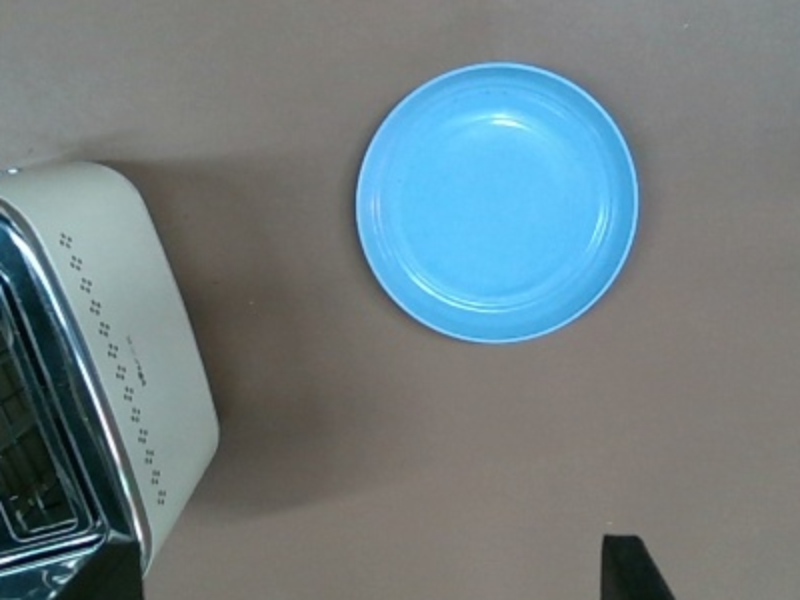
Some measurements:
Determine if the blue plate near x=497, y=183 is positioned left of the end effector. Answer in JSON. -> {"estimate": false}
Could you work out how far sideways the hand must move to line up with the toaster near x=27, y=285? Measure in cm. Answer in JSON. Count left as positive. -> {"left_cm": 19.2}
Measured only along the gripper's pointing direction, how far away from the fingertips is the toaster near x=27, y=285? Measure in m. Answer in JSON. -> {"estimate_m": 0.228}
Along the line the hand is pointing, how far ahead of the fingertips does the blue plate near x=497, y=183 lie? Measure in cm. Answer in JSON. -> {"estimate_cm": 40.2}
